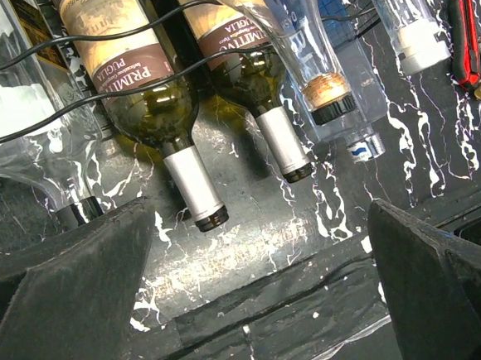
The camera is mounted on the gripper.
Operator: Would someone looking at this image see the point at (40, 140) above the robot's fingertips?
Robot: Yes.
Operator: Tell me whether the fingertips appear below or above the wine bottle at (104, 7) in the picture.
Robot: The fingertips appear below the wine bottle at (104, 7) in the picture.
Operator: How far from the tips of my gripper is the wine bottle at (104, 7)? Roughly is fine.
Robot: 21cm in a straight line.
